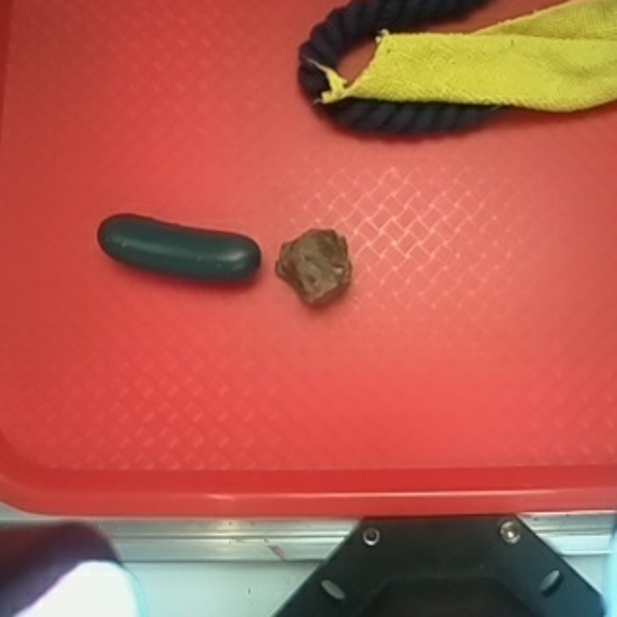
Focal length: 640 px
The true length of the pickle, not its pixel size, is 7.2 centimeters.
A gripper closing on the pickle needs an opening of about 2.2 centimeters.
